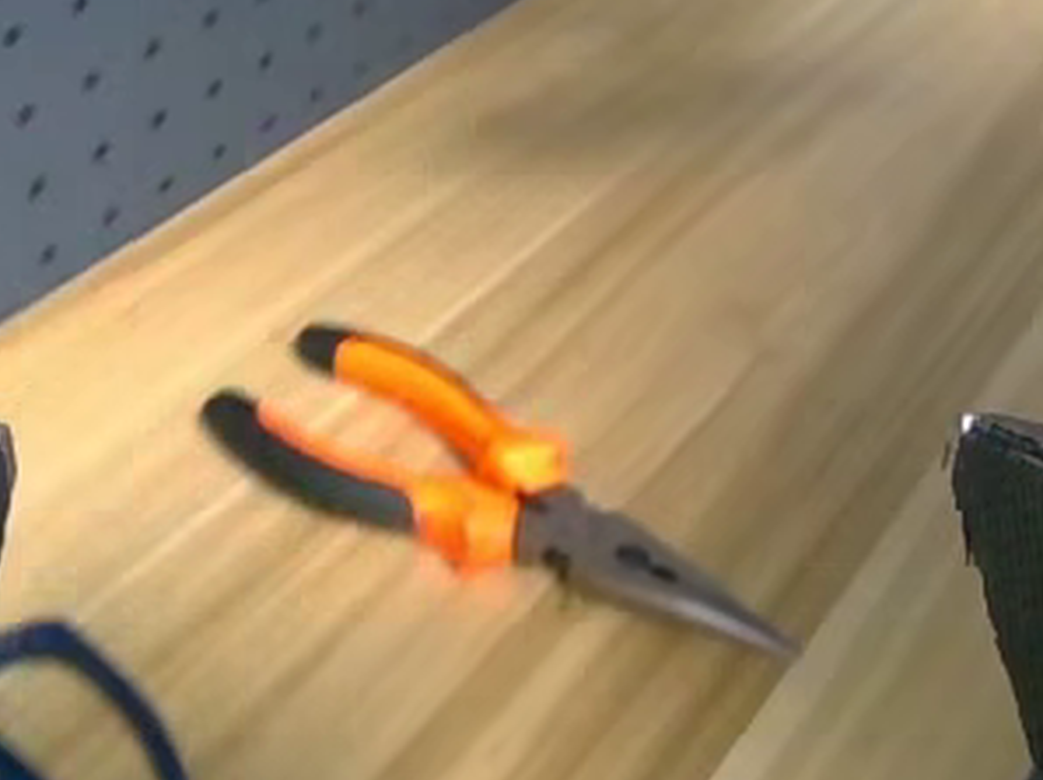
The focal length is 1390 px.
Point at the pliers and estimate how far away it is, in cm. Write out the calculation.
Location: (491, 515)
Edge pixels: (485, 567), (540, 431)
Apparent size = √((540 − 485)² + (567 − 431)²) = 147 px
Actual size ≈ 3.9 cm
Distance from the camera = focal length × actual size ÷ apparent size = 1390 × 3.9 ÷ 147 = 36.9 cm
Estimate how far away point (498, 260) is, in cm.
44.6
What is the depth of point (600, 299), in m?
0.434
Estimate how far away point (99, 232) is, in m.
0.431
